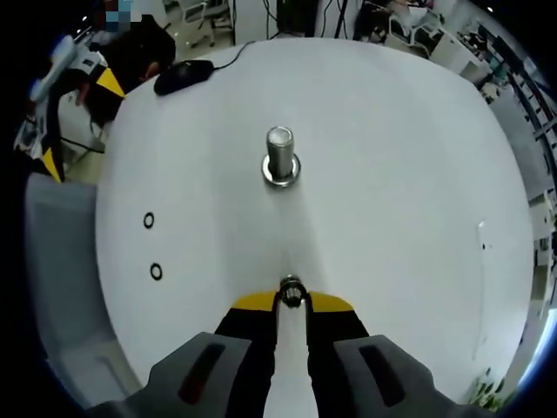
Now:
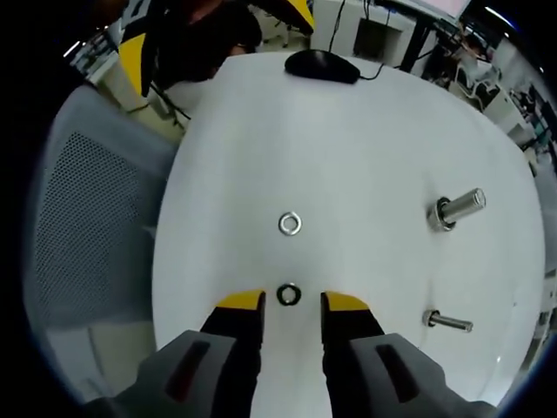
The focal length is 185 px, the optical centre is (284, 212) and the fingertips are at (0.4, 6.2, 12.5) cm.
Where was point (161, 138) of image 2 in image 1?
[84, 186]
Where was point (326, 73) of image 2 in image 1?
[187, 80]
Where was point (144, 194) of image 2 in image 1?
[82, 231]
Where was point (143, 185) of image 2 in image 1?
[79, 224]
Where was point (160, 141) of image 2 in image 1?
[84, 189]
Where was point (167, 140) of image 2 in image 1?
[89, 186]
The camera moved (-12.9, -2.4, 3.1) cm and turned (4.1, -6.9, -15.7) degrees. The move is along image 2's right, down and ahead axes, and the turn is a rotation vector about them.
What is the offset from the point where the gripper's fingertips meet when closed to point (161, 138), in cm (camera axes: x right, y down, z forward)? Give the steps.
In image 1: (84, 186)
Lens distortion: too large to triangulate
Depth: about 16.7 cm
Right of the camera: about -14.3 cm
Down from the camera: about -8.7 cm
From the fingertips = (right, down, depth) - fingertips = (-14.3, -8.7, 16.7) - (0.4, 6.2, 12.5) = (-14.7, -14.9, 4.2) cm
Between the fingers? no
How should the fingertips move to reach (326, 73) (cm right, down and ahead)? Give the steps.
In image 1: (187, 80)
Lens distortion: too large to triangulate
Depth: about 19.6 cm
Right of the camera: about 5.7 cm
Down from the camera: about -19.0 cm
From the fingertips = (right, down, depth) - fingertips = (5.7, -19.0, 19.6) - (0.4, 6.2, 12.5) = (5.3, -25.2, 7.1) cm
Between the fingers? no
